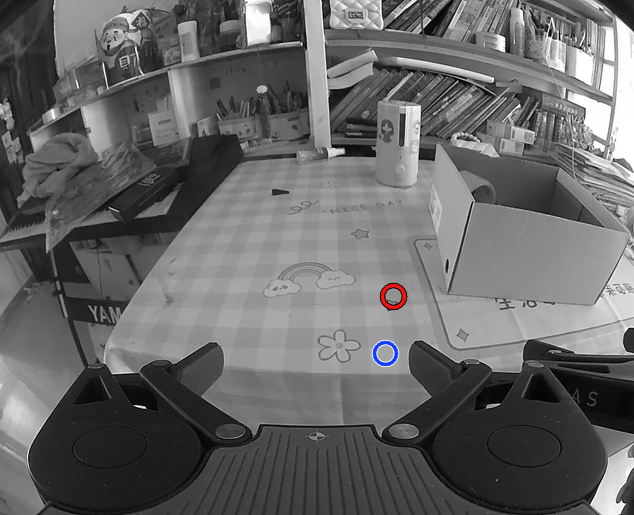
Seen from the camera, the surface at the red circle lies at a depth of 323 millimeters.
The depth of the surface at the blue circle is 266 millimeters.
